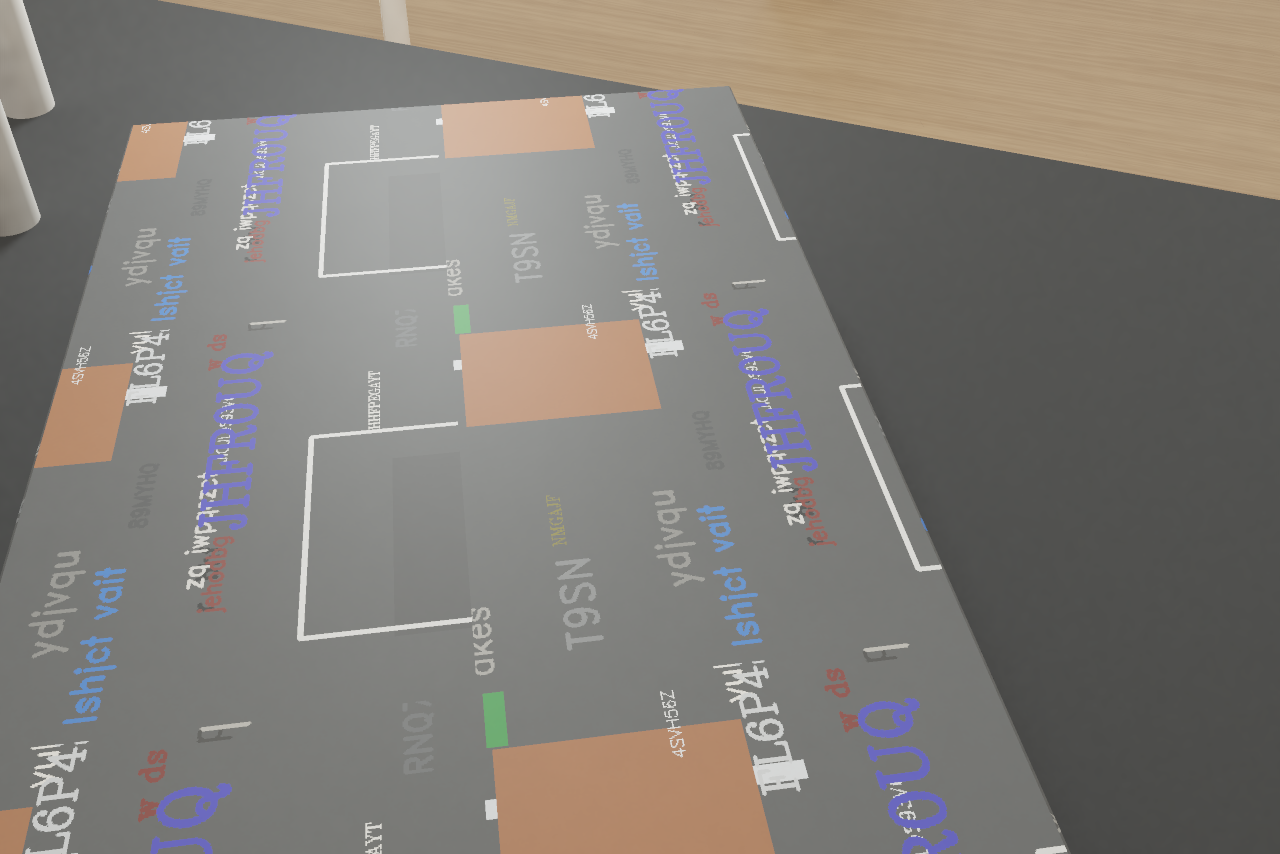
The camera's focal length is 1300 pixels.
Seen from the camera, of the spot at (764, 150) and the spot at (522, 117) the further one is the spot at (764, 150).
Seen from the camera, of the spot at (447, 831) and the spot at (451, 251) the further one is the spot at (451, 251).
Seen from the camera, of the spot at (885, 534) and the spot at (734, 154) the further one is the spot at (734, 154).
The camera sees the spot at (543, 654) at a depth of twenty-four centimetres.
